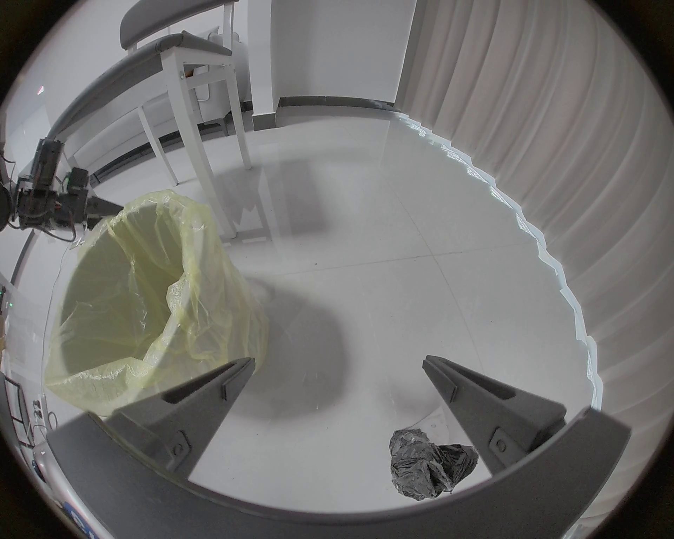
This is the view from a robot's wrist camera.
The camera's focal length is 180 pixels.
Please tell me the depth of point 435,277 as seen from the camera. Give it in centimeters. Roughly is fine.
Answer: Point 435,277 sits about 42 centimeters away.
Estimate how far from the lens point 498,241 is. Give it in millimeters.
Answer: Roughly 528 millimeters.
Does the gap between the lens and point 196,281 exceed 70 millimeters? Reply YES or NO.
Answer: YES.
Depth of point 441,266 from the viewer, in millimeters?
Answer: 435 millimeters, roughly.
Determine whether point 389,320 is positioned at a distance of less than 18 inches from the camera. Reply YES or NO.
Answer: YES.
